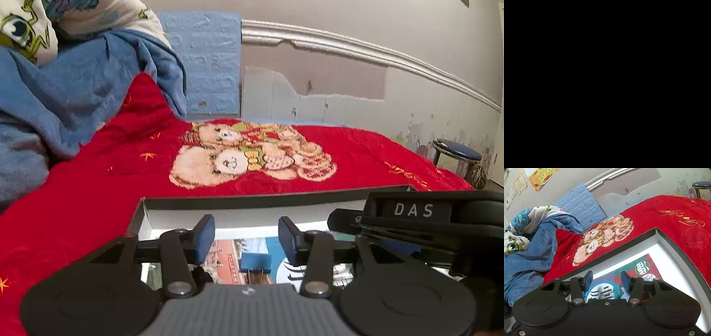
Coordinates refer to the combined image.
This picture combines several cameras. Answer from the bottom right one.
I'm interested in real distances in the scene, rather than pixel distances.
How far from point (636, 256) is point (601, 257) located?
0.260 feet

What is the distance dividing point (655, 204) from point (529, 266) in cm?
71.6

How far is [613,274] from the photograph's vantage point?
0.206 metres

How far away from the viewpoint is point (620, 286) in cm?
17.2

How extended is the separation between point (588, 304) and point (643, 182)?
999mm

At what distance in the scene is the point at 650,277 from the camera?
0.150 m

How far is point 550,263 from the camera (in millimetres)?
537

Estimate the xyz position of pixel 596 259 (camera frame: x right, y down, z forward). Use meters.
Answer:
(-0.025, 0.025, 0.226)

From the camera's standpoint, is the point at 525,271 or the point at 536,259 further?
the point at 536,259

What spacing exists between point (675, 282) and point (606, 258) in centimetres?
15.3

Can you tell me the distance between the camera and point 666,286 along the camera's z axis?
0.227 feet

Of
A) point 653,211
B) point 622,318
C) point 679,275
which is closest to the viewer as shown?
point 622,318

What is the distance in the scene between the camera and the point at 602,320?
0.132 ft

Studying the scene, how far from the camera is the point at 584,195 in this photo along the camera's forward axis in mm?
758

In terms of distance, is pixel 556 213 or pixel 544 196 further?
pixel 544 196

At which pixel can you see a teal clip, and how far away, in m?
(618, 292), 0.165 m

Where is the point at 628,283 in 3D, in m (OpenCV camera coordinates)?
(0.022, 0.035, 0.092)

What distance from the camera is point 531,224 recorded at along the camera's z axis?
53.5cm
